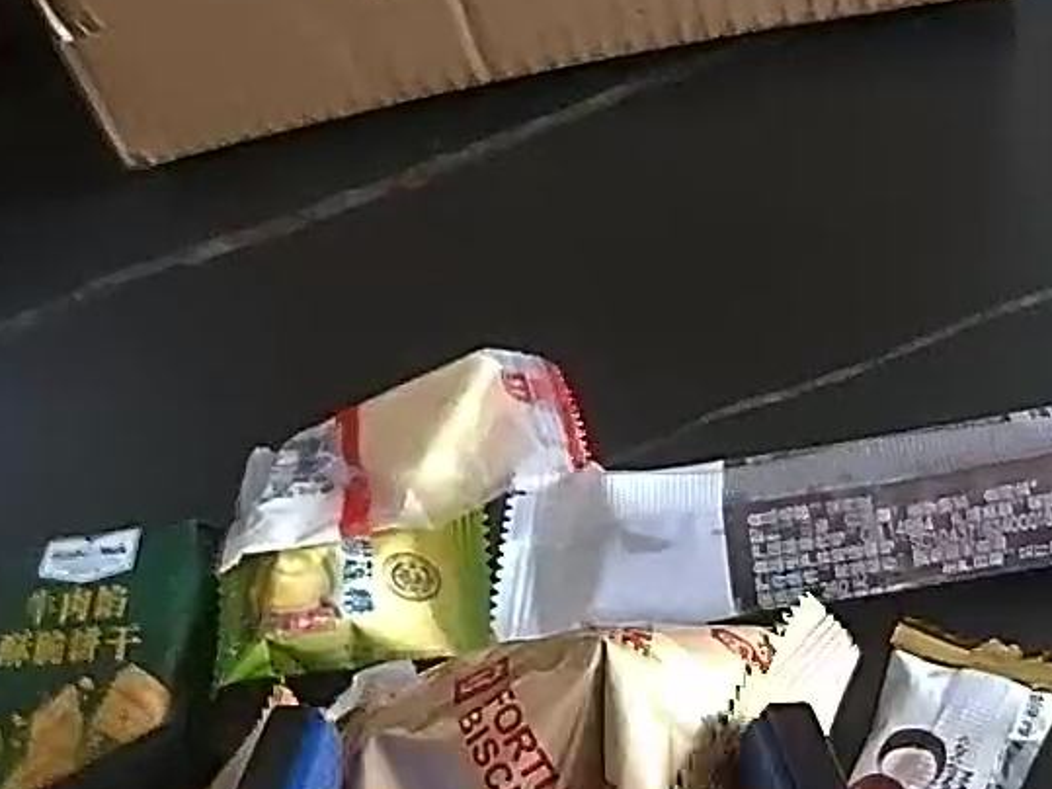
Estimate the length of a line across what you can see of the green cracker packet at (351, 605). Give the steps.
True span ≈ 4.4 cm
Endpoints: (220, 632), (489, 577)
Apparent span = √((489 - 220)² + (632 - 577)²) = 275 px
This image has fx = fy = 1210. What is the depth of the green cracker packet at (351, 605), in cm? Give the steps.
Distance from the camera = focal length × true span / apparent span = 1210 × 4.4 / 275 = 19.4 cm
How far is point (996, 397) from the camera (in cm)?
18.5
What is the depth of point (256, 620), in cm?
18.2
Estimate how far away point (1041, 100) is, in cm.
23.2
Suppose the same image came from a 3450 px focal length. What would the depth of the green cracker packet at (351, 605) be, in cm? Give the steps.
Distance from the camera = focal length × true span / apparent span = 3450 × 4.4 / 275 = 55.2 cm
